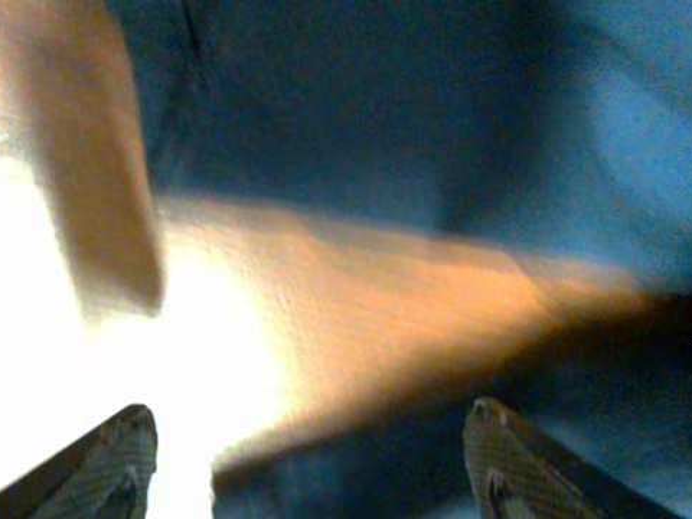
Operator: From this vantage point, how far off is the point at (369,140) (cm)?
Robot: 11.1
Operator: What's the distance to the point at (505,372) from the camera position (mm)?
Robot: 158
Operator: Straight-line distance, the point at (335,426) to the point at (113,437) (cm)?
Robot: 7.8
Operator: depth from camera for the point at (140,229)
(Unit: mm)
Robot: 101
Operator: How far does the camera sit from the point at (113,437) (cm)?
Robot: 7.8
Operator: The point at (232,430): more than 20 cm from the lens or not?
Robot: no
